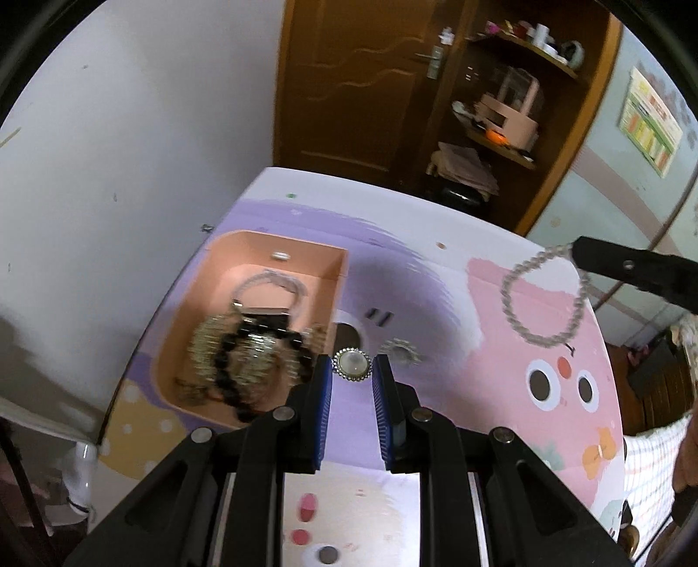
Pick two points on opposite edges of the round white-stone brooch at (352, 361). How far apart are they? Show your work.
Real span ≈ 1.7 cm
Edge pixels: (352, 347), (352, 381)
Apparent span = 381 - 347 = 34 px
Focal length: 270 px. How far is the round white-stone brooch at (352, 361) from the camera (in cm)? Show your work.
Depth = focal length * real span / apparent span = 270 * 1.7 / 34 = 13.5 cm
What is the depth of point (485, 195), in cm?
107.0
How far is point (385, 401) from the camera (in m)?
0.089
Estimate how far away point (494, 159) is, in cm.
107.9
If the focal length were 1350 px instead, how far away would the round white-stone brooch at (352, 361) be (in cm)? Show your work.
Depth = focal length * real span / apparent span = 1350 * 1.7 / 34 = 67.5 cm
